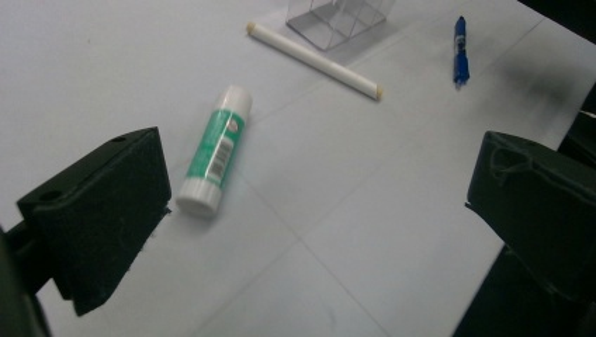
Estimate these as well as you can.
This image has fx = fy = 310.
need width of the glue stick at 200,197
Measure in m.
0.022 meters
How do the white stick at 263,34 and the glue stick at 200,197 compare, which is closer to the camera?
The glue stick
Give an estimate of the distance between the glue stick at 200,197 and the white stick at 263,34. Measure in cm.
18.9 centimeters
